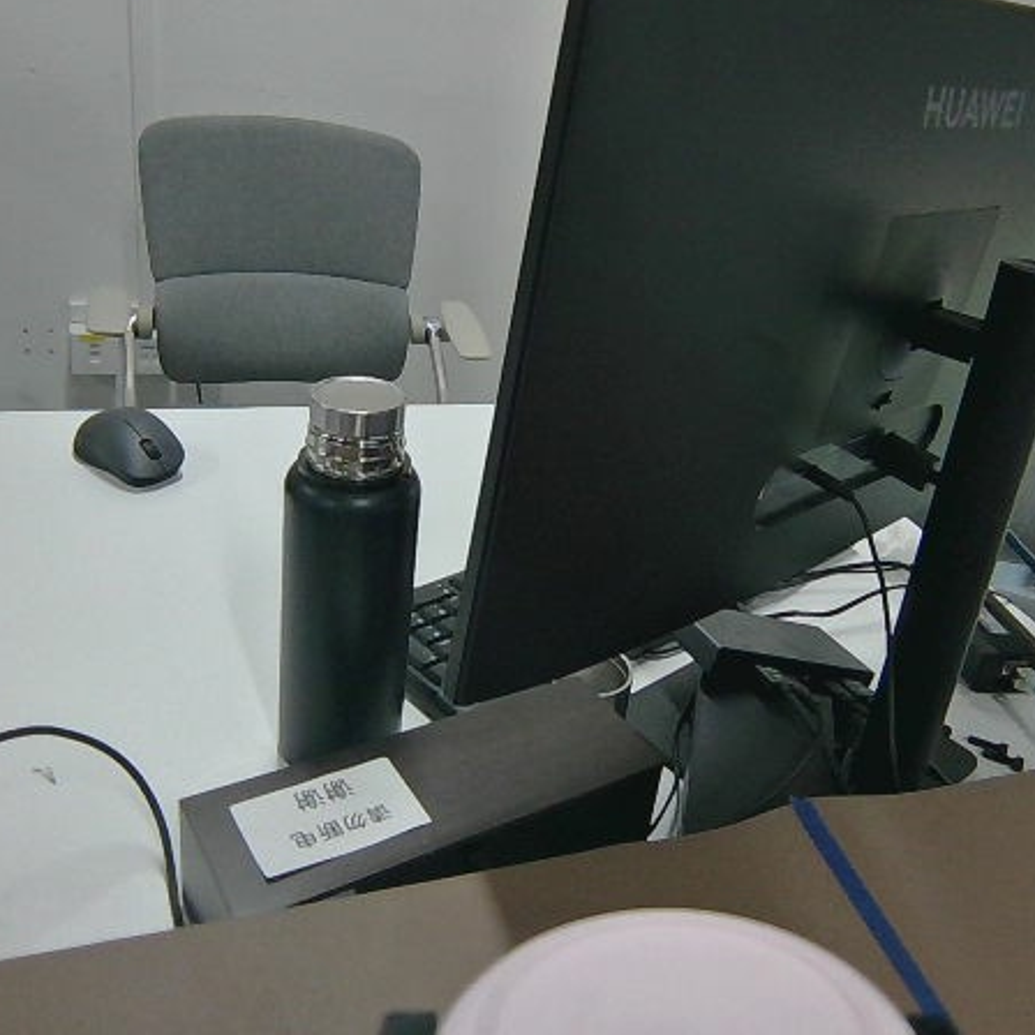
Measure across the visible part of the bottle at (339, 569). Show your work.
Actual span ≈ 6.8 cm
Endpoints: (281, 567), (413, 572)
Span in pixels = √((413 − 281)² + (572 − 567)²) = 132 px
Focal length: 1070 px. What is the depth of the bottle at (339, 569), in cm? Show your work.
Distance = focal length × actual span ÷ span in pixels = 1070 × 6.8 ÷ 132 = 55.1 cm
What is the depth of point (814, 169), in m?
0.45
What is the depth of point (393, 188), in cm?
176.2
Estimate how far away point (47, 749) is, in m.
0.60
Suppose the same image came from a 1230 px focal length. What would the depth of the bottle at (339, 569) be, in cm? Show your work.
Distance = focal length × actual span ÷ span in pixels = 1230 × 6.8 ÷ 132 = 63.4 cm
